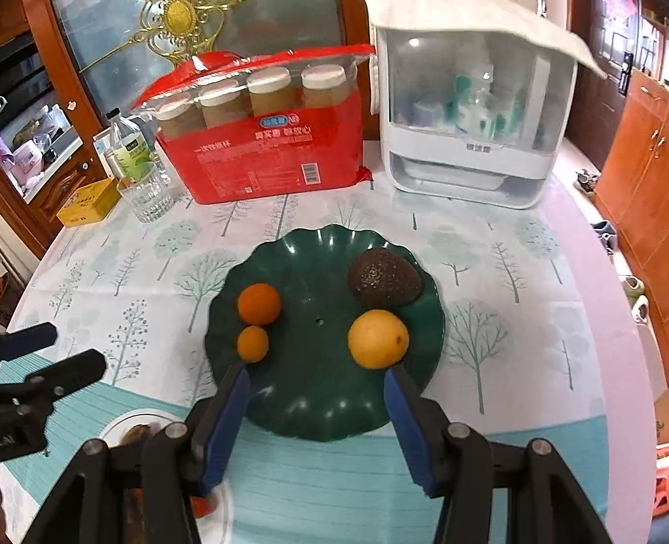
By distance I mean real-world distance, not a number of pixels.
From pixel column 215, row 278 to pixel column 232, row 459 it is 22.3 centimetres.
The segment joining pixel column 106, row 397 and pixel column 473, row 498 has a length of 39.7 centimetres.
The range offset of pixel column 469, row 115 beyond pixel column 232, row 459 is 8.5 centimetres.
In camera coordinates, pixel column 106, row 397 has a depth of 26.6 centimetres.
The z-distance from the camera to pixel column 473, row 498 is 4.5 centimetres.
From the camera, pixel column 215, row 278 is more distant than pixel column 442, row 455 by 30.1 centimetres.
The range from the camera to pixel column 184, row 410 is 25.9 centimetres.
